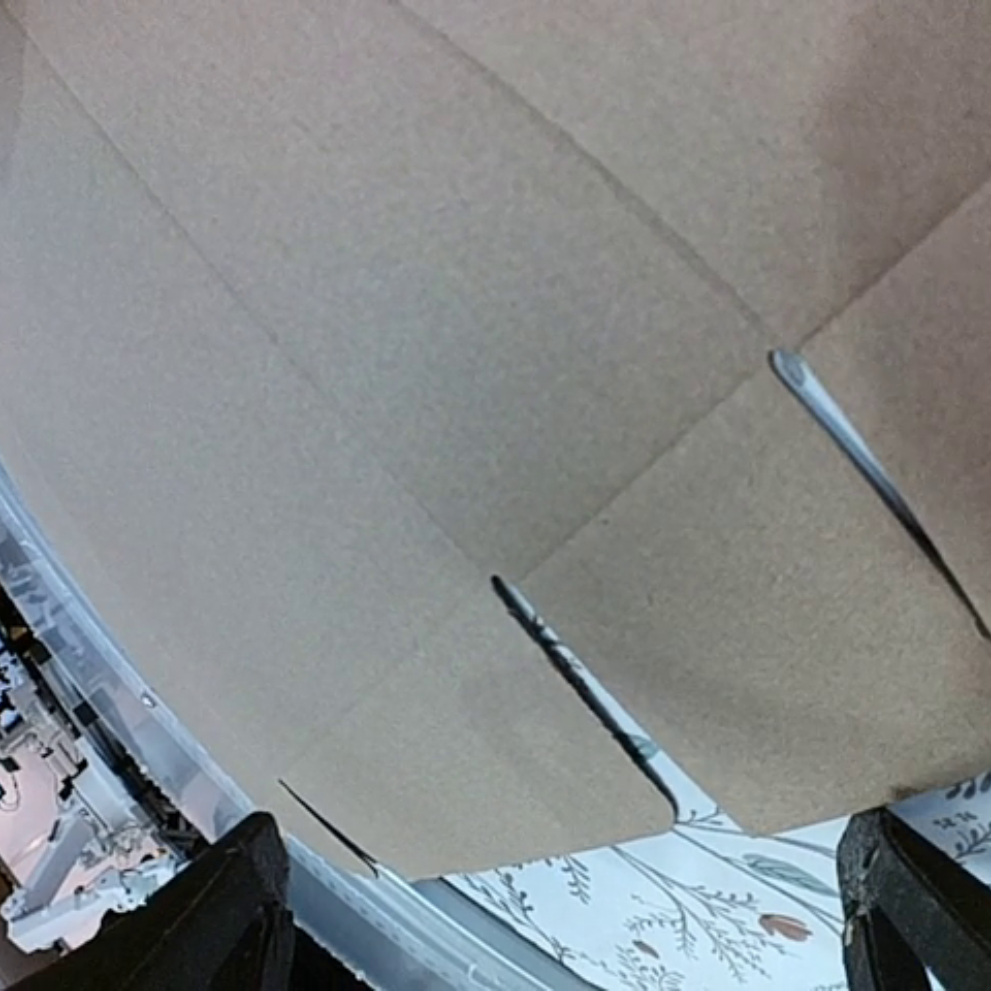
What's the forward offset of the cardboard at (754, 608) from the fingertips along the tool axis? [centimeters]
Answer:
Roughly 0.8 cm ahead of the tips.
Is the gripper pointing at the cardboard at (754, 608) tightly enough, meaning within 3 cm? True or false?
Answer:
false
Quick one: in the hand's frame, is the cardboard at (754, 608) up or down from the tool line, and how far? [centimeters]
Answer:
It's 3.9 cm up.
